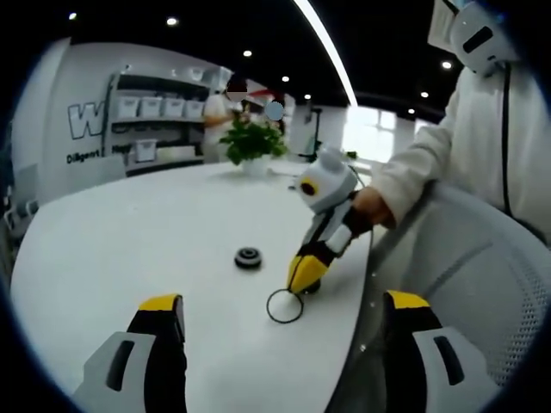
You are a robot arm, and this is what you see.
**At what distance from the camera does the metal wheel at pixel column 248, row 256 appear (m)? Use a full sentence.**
From the lens, the metal wheel at pixel column 248, row 256 is about 0.271 meters away.

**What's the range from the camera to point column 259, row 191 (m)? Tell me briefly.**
The scene depth at point column 259, row 191 is 0.702 meters.

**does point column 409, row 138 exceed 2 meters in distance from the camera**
yes

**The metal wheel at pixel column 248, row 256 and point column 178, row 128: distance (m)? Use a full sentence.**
Measured point to point, the metal wheel at pixel column 248, row 256 and point column 178, row 128 are 2.909 meters apart.

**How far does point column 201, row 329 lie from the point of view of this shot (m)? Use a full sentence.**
Point column 201, row 329 appears at a camera distance of 0.156 meters.

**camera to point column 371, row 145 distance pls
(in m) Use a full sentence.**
The camera sees point column 371, row 145 at a depth of 4.390 meters.

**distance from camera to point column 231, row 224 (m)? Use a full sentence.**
The camera sees point column 231, row 224 at a depth of 0.412 meters.

